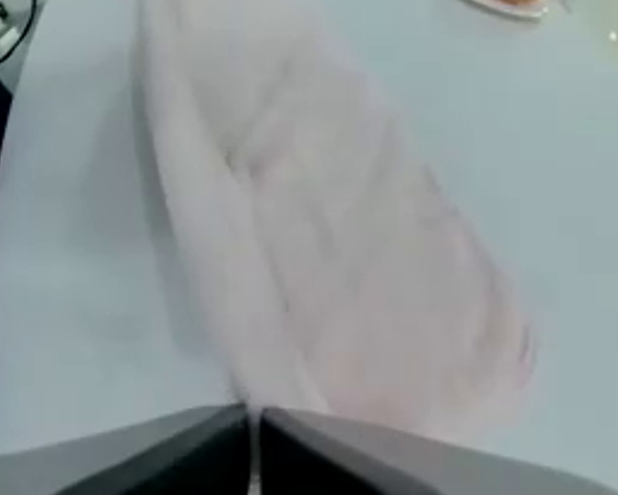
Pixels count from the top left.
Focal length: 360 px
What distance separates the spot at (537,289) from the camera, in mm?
Approx. 220 mm
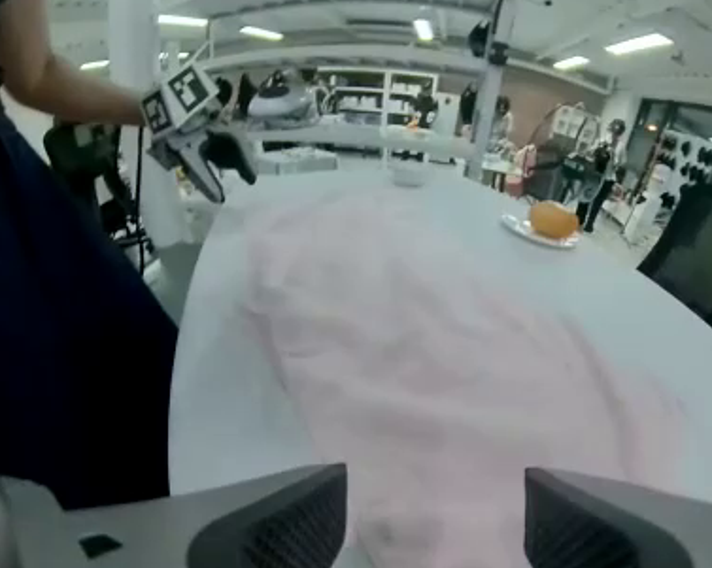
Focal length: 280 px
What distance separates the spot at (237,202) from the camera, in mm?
Approx. 588 mm
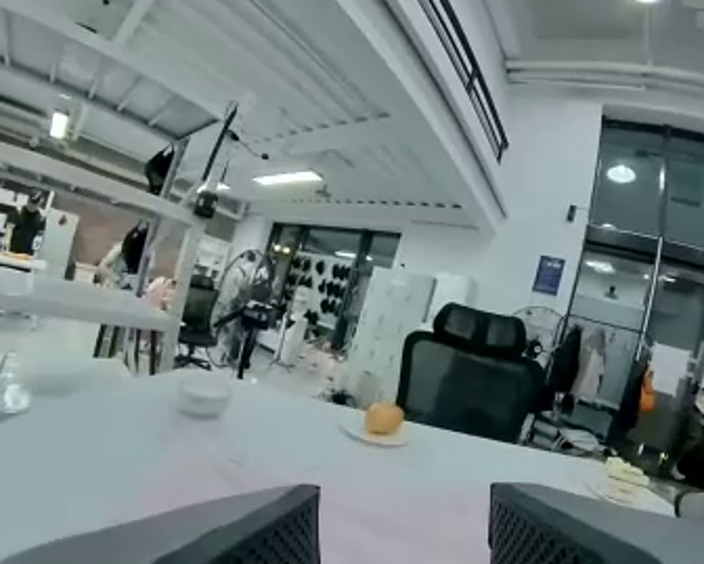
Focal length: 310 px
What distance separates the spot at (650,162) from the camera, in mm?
Approx. 3066 mm
